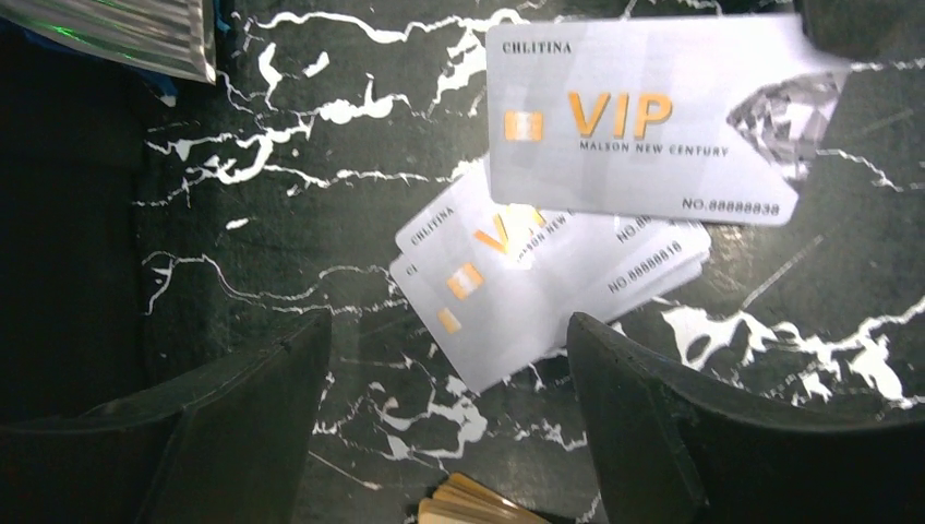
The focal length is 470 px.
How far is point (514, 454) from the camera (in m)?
0.168
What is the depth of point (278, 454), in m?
0.107
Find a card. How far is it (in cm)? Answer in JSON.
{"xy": [708, 90], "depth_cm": 12.0}
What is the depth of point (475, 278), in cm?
15.9
